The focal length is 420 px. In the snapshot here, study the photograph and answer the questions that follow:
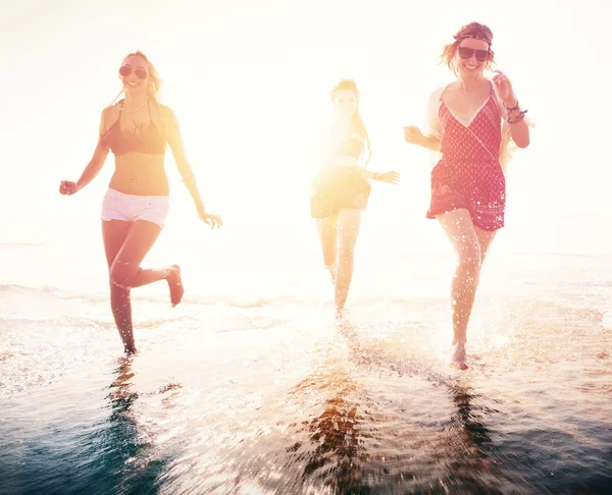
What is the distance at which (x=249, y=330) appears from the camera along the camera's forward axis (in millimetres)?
4105

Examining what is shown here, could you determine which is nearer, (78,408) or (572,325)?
(78,408)

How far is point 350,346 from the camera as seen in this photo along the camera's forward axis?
10.8 ft

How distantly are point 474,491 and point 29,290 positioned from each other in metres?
7.09

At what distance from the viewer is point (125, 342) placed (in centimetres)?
330

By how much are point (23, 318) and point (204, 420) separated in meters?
3.74

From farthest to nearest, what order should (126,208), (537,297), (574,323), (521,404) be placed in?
(537,297)
(574,323)
(126,208)
(521,404)

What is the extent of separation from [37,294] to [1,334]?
2984 mm

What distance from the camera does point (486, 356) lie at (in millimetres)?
3000

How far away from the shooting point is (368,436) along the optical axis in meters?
1.68

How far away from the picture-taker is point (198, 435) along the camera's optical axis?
1726 mm

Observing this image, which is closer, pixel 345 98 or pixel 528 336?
pixel 528 336

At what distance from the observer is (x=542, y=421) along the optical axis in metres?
1.77

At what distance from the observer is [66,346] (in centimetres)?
342

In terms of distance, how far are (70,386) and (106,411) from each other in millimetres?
567

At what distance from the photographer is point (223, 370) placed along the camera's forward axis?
2715 mm

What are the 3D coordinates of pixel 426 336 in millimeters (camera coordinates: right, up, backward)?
(1087, -803, -3746)

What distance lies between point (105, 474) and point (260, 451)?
1.76 feet

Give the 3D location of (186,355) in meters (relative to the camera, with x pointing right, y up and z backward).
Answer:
(-0.90, -0.82, -3.14)

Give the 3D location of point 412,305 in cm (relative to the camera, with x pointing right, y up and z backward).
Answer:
(142, -77, -555)

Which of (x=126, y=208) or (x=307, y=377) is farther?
(x=126, y=208)

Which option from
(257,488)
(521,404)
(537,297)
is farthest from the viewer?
(537,297)

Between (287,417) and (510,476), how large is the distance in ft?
3.04
